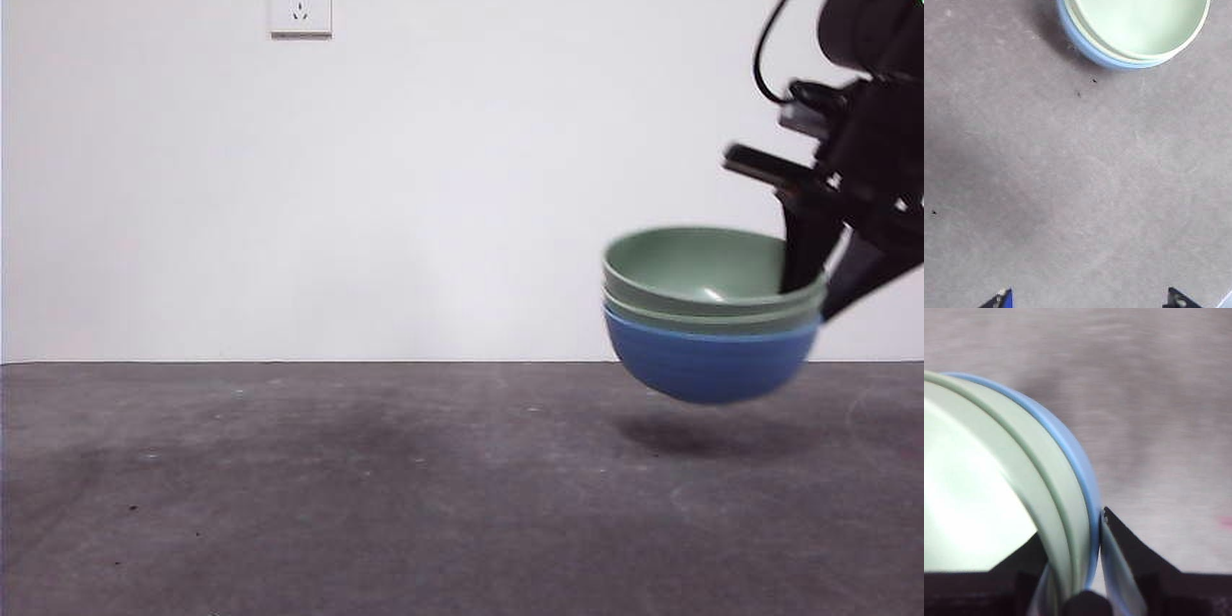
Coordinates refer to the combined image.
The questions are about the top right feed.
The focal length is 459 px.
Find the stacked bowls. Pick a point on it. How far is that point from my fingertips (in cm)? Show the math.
Where the fingertips would meet: at (1088, 305), depth ≈ 13.3 cm
Stacked bowls: at (1134, 14), depth ≈ 45.1 cm
Ahead = object depth - fingertip depth = 45.1 - 13.3 = 31.8 cm
Right of the fingertips ≈ 4.5 cm
Down from the fingertips ≈ -22.1 cm
Distance = sqrt(ahead^2 + right^2 + down^2) = sqrt(31.8^2 + 4.5^2 + (-22.1)^2) = 39.0 cm
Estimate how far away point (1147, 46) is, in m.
0.44
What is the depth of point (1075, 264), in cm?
44.3
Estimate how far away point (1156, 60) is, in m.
0.42
